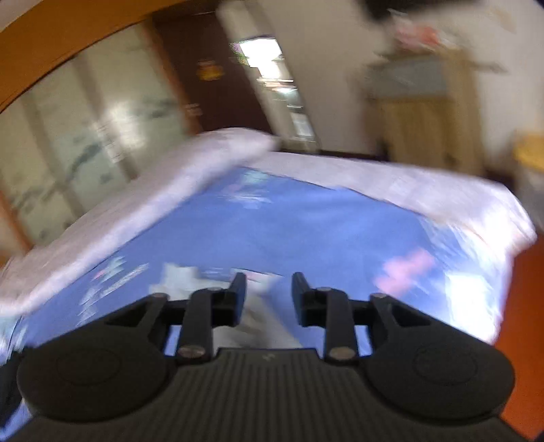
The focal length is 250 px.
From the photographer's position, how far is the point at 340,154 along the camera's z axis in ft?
6.564

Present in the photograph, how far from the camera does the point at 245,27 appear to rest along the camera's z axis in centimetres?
217.4

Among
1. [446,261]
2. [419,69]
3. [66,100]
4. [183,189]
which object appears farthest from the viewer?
[66,100]

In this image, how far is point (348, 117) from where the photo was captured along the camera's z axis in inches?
64.81

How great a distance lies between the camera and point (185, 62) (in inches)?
82.02

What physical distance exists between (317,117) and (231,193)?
4.364 ft

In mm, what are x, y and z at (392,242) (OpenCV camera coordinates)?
(220, 42, 413)

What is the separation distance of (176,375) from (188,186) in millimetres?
1040

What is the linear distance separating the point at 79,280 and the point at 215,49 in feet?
7.853

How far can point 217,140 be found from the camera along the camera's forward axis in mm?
1149

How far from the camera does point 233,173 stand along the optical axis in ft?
3.541

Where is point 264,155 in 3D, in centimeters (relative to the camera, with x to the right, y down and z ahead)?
(-1.9, -28.0, 111.0)

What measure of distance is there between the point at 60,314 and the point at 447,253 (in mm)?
1238

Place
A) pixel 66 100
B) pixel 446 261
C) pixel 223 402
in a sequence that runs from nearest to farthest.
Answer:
pixel 223 402
pixel 446 261
pixel 66 100

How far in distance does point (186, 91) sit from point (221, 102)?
1.258 feet

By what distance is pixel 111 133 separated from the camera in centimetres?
186.7

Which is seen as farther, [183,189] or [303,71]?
[303,71]

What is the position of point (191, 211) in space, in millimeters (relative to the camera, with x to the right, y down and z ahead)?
(-319, -28, 1019)

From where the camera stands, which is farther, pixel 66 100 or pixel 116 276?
pixel 66 100

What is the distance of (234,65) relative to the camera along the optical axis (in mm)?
2300

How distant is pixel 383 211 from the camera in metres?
0.501

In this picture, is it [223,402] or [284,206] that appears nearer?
[223,402]

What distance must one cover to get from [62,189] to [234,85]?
2000 mm
